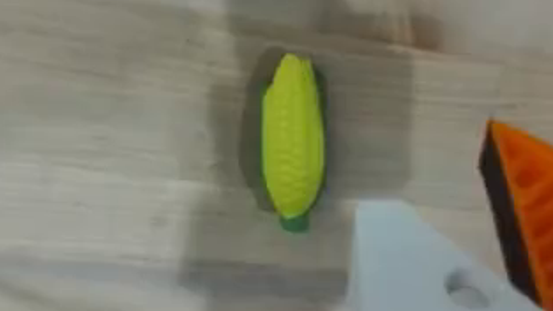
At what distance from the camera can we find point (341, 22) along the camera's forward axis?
0.36 meters

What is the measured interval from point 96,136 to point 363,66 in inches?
5.92

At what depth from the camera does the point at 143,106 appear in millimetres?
348

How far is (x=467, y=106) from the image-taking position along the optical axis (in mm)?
377

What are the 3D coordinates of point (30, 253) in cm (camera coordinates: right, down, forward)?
(-12.9, 5.2, 35.1)

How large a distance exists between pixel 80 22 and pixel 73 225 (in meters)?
0.11

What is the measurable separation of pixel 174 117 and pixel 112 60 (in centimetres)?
4.3

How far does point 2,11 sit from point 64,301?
154mm

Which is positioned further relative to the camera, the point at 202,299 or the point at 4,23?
the point at 202,299

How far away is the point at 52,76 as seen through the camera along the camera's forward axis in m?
0.34

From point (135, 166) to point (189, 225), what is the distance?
1.73 inches

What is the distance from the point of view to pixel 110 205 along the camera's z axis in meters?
0.35

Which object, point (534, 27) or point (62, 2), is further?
point (534, 27)

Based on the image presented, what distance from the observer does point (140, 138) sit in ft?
1.15

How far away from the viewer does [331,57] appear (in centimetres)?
36.0

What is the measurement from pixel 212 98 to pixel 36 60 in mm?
90

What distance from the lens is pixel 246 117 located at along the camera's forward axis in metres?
0.36

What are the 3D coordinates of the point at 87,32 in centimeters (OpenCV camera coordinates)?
(-9.6, -6.3, 33.8)

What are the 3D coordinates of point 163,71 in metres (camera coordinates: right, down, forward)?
(-0.059, -0.045, 0.347)

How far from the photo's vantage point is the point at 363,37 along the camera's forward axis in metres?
0.36

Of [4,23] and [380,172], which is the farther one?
[380,172]
